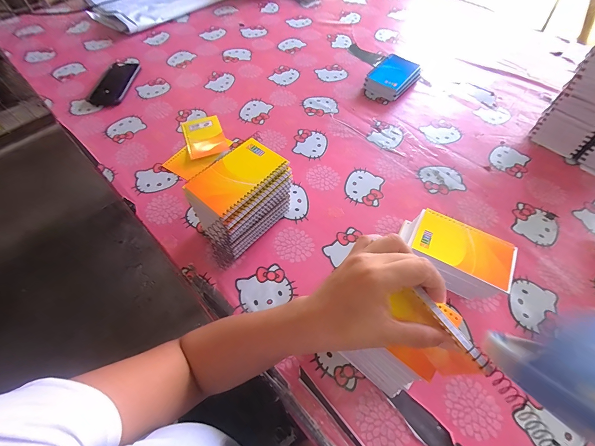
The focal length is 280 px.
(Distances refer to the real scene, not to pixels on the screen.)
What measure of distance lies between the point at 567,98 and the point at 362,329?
2.077 feet

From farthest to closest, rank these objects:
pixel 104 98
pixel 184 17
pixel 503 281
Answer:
pixel 184 17
pixel 104 98
pixel 503 281

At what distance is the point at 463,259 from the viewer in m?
0.39

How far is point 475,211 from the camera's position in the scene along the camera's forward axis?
50.2 cm

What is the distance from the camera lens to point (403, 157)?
0.57 meters

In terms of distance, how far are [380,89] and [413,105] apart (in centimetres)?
8.7

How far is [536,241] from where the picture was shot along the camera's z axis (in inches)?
18.53

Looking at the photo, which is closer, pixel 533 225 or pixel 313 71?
pixel 533 225

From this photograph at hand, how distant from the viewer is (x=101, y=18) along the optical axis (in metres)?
0.94

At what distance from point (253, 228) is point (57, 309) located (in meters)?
1.52

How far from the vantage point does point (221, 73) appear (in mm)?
727

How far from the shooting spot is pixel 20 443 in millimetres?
150

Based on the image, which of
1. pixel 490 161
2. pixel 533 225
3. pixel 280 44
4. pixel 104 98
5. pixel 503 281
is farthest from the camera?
pixel 280 44

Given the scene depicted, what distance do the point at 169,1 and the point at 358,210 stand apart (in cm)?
100.0

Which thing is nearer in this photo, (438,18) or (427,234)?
(427,234)

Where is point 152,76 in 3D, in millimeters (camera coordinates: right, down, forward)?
(-382, -386, 728)

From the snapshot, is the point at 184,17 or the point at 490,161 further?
the point at 184,17

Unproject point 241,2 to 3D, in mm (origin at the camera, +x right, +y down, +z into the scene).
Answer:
(-189, -749, 938)

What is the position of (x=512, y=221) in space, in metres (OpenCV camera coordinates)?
(0.381, -0.003, 0.490)

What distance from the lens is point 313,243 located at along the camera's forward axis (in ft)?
1.53

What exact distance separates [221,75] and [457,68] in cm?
63.2

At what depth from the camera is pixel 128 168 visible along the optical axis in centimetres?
55.0

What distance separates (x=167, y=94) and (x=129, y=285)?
1.11 m
